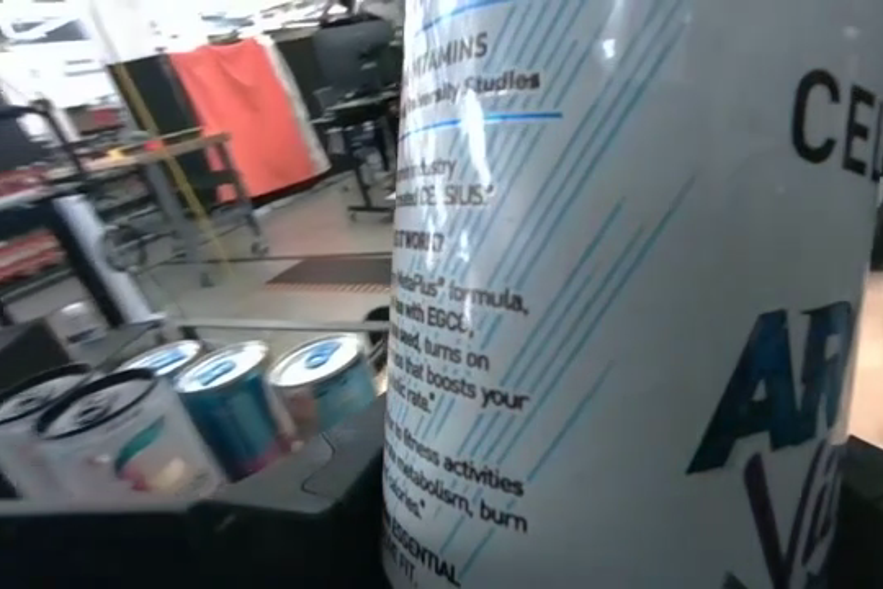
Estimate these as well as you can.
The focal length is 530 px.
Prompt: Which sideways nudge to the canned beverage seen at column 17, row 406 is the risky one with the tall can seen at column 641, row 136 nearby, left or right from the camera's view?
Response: right

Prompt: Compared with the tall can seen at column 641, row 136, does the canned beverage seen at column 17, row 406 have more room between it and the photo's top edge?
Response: yes

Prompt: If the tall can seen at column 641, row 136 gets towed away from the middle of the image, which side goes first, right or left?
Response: right

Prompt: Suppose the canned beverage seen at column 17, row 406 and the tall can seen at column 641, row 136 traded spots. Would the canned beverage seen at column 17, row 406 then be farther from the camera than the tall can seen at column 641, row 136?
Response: no

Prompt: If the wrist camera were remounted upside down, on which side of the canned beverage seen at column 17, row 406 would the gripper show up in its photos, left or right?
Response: left

